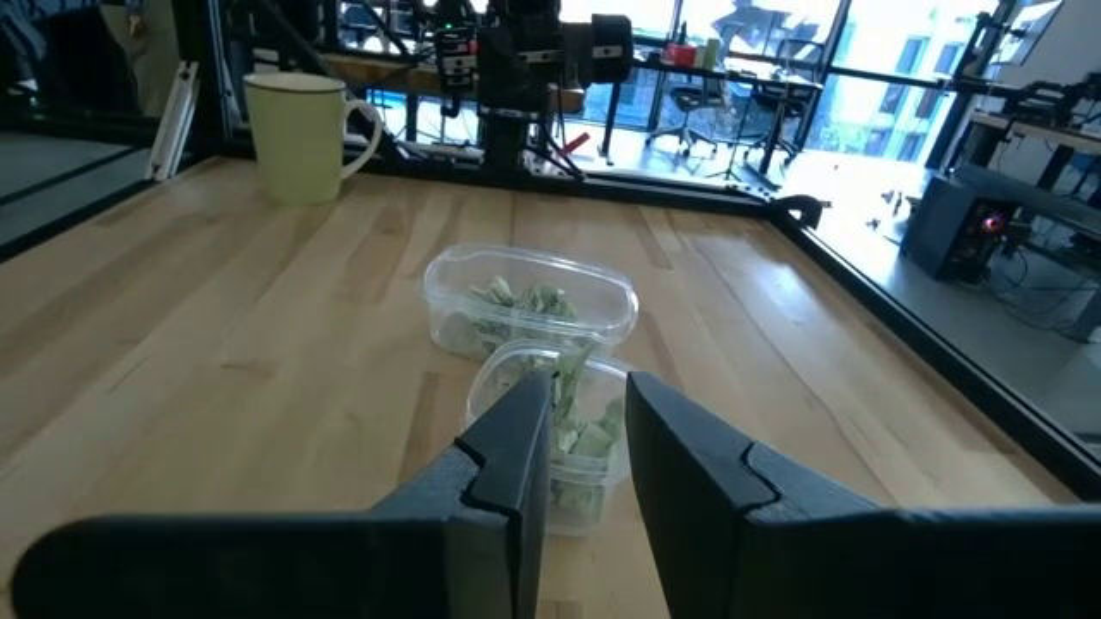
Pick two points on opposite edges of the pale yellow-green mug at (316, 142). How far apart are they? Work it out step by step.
Physical span ≈ 12.5 cm
Edges: (310, 75), (323, 202)
Span in pixels = √((323 - 310)² + (202 - 75)²) = 128 px
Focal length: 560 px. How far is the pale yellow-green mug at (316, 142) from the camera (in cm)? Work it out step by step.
Depth = focal length × physical span / span in pixels = 560 × 12.5 / 128 = 54.7 cm
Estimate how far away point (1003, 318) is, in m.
2.754
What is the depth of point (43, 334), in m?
0.340
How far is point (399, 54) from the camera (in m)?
1.676
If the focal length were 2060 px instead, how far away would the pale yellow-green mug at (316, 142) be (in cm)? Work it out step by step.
Depth = focal length × physical span / span in pixels = 2060 × 12.5 / 128 = 201.2 cm
